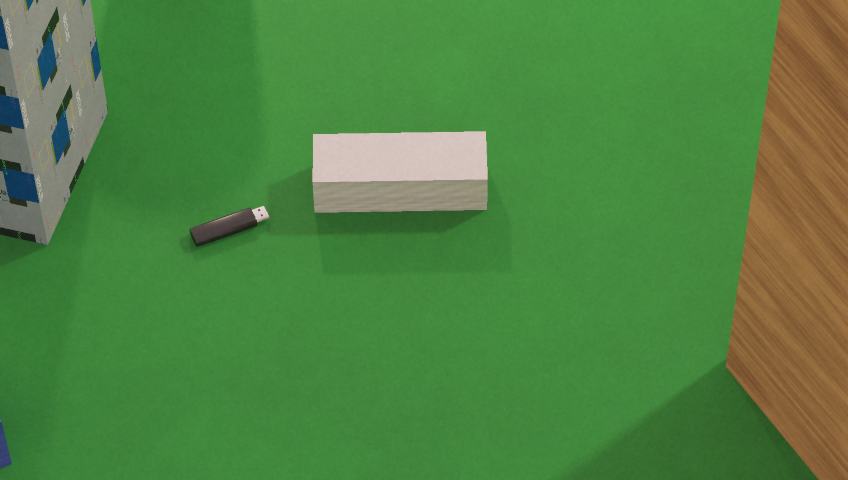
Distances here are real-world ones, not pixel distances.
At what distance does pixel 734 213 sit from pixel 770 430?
131 mm

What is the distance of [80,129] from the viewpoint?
4.342 ft

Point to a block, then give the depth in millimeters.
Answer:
[400, 172], 1307 millimeters

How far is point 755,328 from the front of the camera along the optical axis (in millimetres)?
1215

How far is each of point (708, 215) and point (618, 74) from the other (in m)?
0.103

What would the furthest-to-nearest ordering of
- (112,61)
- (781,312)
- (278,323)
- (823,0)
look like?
1. (112,61)
2. (278,323)
3. (781,312)
4. (823,0)

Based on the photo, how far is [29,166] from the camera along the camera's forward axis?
1261mm

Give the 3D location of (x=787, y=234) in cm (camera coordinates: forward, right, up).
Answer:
(114.3, 15.9, 0.2)

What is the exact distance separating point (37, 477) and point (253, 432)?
10.4 centimetres

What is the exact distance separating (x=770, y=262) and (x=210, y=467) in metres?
0.280

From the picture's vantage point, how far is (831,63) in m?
1.043

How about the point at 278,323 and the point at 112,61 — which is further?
the point at 112,61

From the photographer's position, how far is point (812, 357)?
1.174 metres

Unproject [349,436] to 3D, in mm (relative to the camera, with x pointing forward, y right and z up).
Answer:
(1241, -35, -93)

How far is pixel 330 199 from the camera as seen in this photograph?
1315mm

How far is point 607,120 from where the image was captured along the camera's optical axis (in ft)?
4.458

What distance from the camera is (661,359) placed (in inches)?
49.89

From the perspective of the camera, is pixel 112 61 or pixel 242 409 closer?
pixel 242 409
